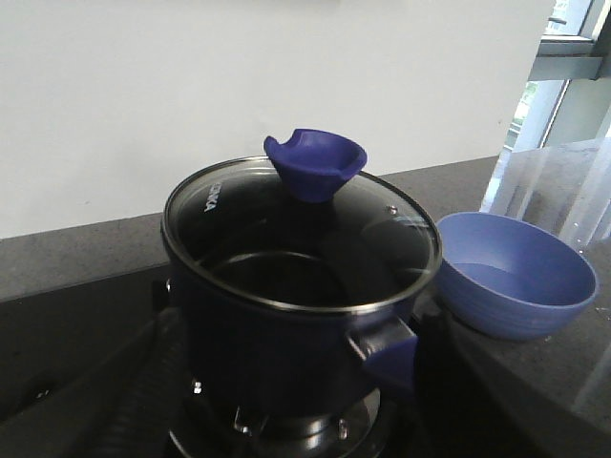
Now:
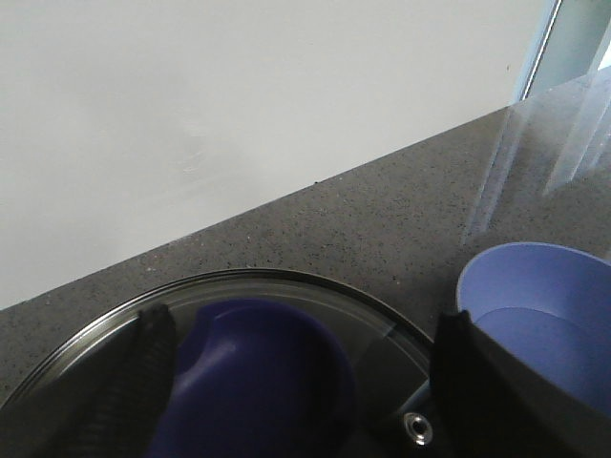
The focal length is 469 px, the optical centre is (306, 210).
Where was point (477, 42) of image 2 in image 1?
[473, 95]
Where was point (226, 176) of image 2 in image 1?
hidden
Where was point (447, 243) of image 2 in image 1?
hidden
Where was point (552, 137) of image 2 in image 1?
[532, 179]
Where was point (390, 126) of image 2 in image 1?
[401, 149]
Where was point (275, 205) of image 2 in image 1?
hidden
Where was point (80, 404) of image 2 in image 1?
on the gripper
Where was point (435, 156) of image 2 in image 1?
[435, 177]
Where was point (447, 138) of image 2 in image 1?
[446, 168]
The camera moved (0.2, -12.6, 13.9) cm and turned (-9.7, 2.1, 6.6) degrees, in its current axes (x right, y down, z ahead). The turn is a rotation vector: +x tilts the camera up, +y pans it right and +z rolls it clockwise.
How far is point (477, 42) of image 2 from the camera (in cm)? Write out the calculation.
Match in image 1: (473, 95)
Lens distortion: small
With the camera's turn undone = (473, 95) rotated by (9.7, -2.1, -6.6) degrees = (444, -10)
Disparity in y = -10 - 42 = -52 px
Pixels from centre = -10 - 210 = -220 px
Depth = (focal length * move down - pixels from centre * move ahead) / disparity = (469 * (-12.6) - (-220) * 13.9) / (-52) = (-5909.4 - (-3058)) / (-52) = -2851.4 / (-52) = 54.8 cm
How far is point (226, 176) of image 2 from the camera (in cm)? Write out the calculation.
Match in image 1: hidden, so can't triangulate
Estimated depth ~ 43.4 cm
